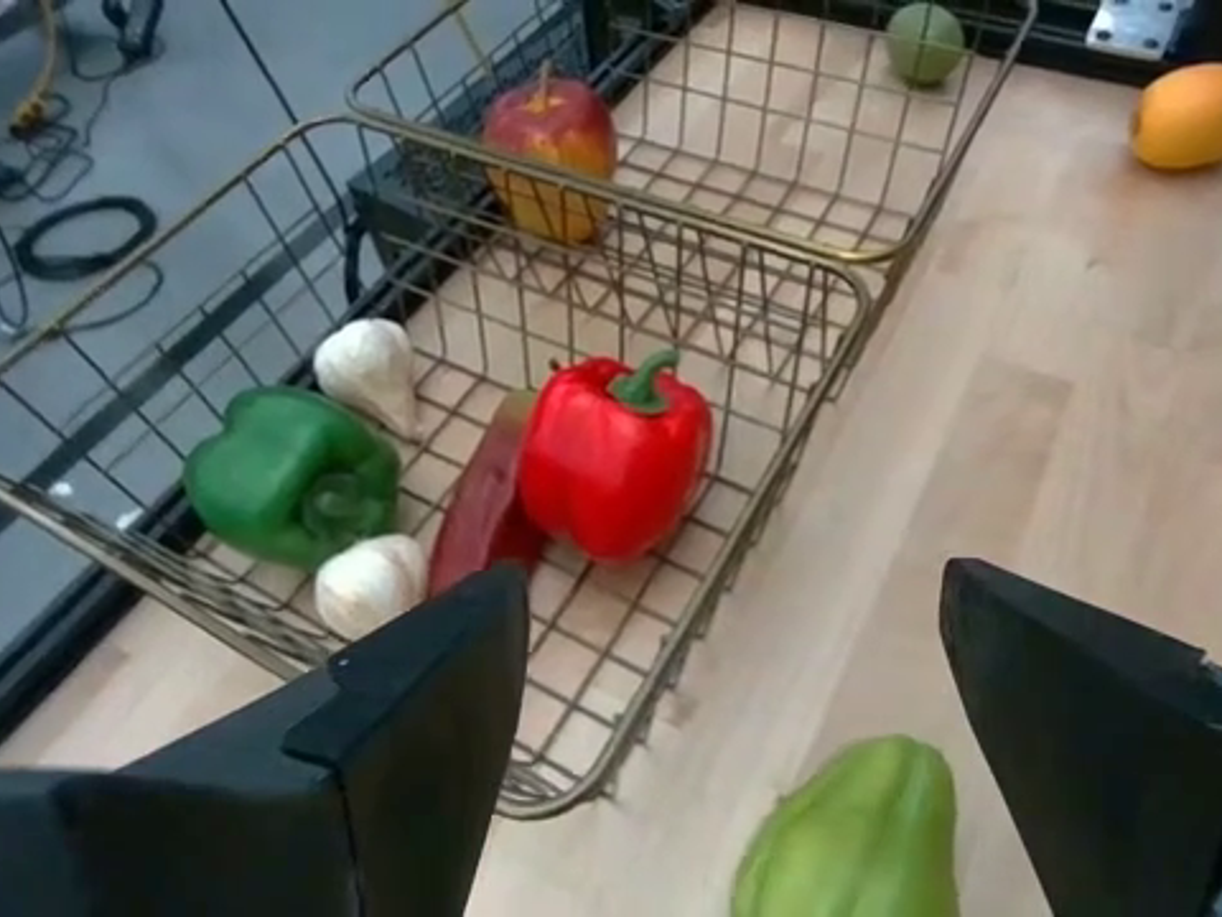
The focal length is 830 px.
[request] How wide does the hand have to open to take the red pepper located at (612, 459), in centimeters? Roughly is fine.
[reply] Best guess: 8cm.
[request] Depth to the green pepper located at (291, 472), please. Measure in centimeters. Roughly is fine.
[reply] 33cm.
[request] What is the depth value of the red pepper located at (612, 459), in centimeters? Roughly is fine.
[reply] 33cm.
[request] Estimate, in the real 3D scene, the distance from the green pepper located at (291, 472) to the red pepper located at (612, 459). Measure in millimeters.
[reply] Best guess: 131mm.
